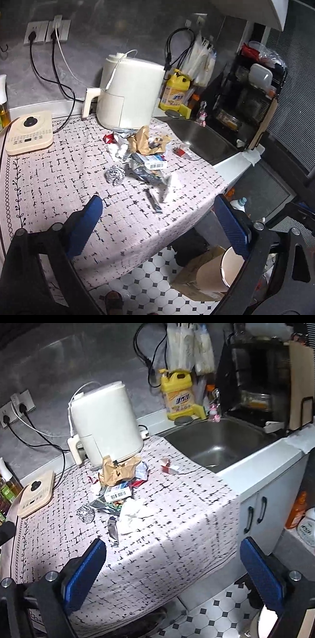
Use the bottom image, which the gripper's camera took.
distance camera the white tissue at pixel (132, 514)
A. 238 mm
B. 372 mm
B
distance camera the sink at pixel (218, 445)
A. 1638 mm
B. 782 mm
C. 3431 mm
B
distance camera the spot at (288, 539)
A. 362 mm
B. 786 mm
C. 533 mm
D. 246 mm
B
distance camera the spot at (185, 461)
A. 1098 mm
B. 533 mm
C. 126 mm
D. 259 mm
B
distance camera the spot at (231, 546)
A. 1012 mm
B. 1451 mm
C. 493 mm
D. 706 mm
C
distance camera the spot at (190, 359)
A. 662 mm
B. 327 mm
A
